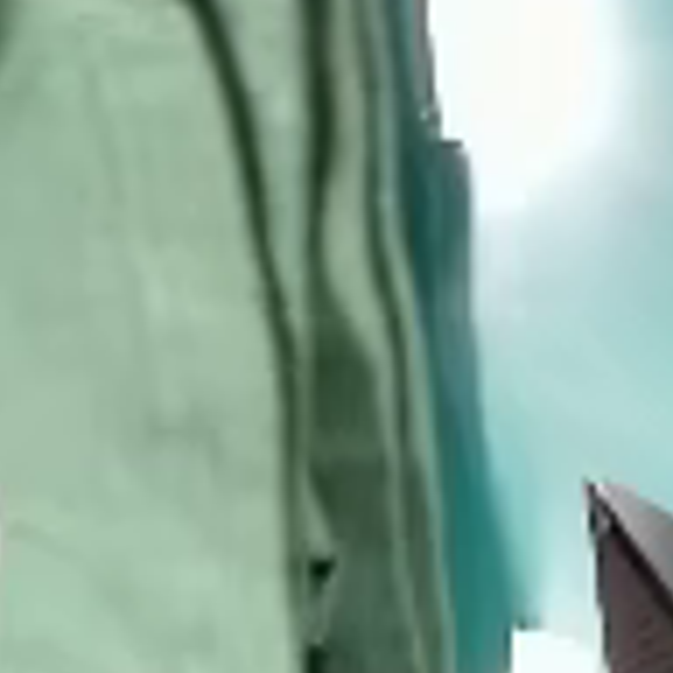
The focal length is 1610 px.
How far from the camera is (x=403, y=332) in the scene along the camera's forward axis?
0.259 metres

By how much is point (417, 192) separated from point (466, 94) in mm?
18

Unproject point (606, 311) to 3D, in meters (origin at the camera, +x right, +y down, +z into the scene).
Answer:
(0.041, -0.004, 0.247)

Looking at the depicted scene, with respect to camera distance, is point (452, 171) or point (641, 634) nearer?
point (641, 634)

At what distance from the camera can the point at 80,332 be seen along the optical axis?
287 millimetres

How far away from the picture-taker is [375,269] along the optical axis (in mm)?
254

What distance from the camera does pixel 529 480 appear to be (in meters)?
0.270

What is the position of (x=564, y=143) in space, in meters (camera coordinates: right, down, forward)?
(0.033, -0.028, 0.236)

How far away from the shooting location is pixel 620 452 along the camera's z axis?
0.259m

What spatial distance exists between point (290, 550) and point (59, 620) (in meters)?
0.065

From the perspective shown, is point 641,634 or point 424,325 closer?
point 641,634

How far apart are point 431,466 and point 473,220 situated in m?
0.046

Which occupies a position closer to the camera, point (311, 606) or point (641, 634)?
point (641, 634)

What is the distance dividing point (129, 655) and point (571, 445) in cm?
11.2

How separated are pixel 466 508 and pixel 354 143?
7.1 cm

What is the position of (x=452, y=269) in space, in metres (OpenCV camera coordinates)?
(0.018, -0.011, 0.255)

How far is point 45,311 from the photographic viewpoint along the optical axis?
0.288 meters

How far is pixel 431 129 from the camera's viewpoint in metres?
0.243

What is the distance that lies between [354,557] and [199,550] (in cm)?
3.3

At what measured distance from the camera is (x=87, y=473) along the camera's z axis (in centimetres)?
30.5

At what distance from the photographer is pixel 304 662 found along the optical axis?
1.000 feet
